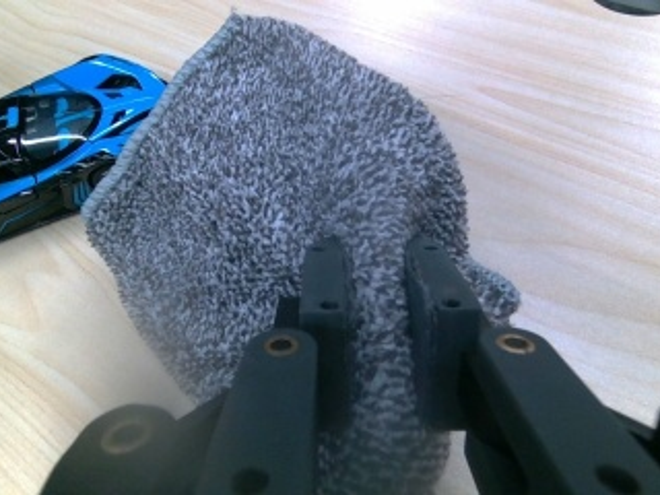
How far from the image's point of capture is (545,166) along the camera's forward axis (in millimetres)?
176

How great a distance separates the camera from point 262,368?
0.063 metres

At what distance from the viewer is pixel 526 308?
15.4 cm

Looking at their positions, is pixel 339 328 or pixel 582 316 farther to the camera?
pixel 582 316

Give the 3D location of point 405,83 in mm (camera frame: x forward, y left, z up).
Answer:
(204, -34, 75)

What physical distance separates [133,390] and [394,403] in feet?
0.402

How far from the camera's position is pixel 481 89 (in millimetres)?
196

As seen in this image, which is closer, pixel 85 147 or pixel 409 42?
pixel 85 147

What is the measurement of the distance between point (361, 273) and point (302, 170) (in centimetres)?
3.1

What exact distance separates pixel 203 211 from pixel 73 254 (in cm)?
11.9

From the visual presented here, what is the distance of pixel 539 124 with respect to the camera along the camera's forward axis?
18.4 centimetres

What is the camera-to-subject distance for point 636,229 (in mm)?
159

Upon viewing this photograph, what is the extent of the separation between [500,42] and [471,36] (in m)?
0.014

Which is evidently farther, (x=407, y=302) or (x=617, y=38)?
(x=617, y=38)

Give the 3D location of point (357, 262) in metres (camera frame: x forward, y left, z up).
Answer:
(0.091, -0.006, -0.003)

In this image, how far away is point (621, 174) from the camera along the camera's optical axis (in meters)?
0.169

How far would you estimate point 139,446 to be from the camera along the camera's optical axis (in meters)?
0.053

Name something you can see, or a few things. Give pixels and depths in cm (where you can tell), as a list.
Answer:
- car (7,133): 18.6 cm
- folded grey cloth (287,176): 10.5 cm
- small black round disc (642,5)
